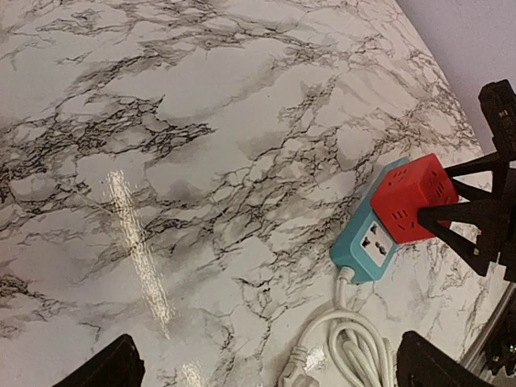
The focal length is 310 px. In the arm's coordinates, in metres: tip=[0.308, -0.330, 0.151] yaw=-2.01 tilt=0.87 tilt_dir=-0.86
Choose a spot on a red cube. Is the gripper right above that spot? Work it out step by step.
Red cube: pixel (419, 183)
Spot straight below the gripper: (186, 323)
Offset right in the image: about 0.169 m
Offset up in the image: about 0.107 m
Image right, in the arm's axes = (cos(yaw), sin(yaw)) = (cos(-2.01), sin(-2.01)) = (-0.425, -0.905)
Image up, in the arm's axes = (-sin(yaw), cos(yaw)) = (0.905, -0.425)
Move = offset right * image right + offset up * image up = 0.169 * (-0.425, -0.905) + 0.107 * (0.905, -0.425) = (0.025, -0.198) m
New position = tip + move = (0.308, -0.330) + (0.025, -0.198) = (0.333, -0.528) m
Length of the move = sqrt(0.025^2 + (-0.198)^2) = 0.200 m
Lined up (within 0.02 m)? 0.200 >= 0.02, so no
